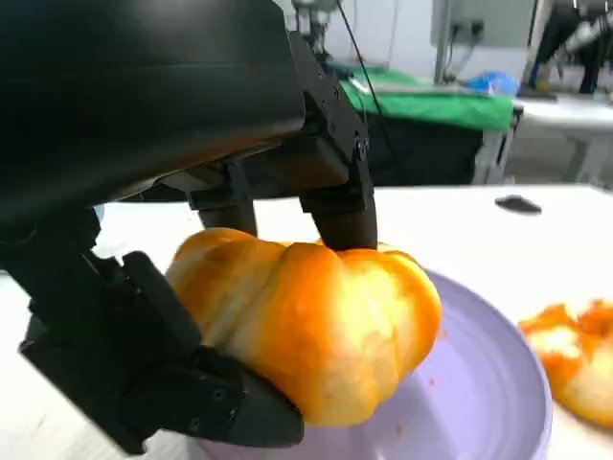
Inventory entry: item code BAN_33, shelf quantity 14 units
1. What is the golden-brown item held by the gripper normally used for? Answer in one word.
Eating
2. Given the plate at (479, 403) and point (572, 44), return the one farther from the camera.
point (572, 44)
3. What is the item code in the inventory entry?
BAN_33
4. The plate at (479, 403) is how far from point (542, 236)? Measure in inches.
12.0
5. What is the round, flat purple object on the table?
A purple plate
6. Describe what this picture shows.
A black robotic gripper holds a golden-brown bread roll over a purple plate on a white table, with a similar item to the right and a green cloth in the background.
